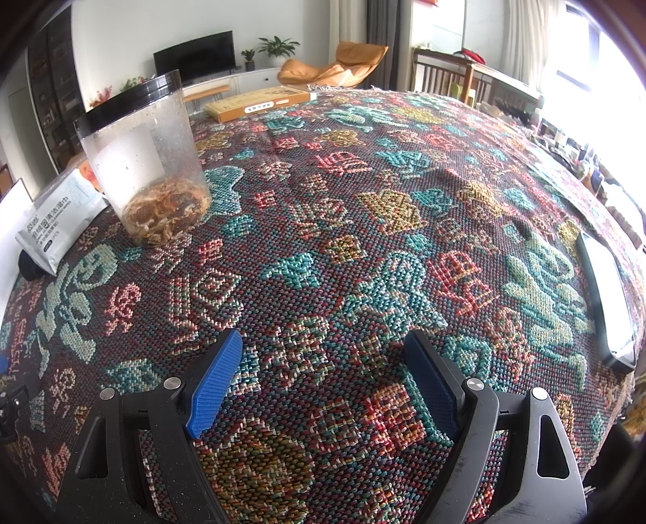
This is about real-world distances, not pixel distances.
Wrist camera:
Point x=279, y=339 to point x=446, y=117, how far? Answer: 497 millimeters
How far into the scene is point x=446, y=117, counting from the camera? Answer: 377 millimeters
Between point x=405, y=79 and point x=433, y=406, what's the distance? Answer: 2636 millimeters
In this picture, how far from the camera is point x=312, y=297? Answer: 132 millimeters
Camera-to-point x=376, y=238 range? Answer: 159 millimeters
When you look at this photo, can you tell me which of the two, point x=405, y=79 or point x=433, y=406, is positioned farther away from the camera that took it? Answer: Point x=405, y=79
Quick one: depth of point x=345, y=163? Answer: 224 millimeters
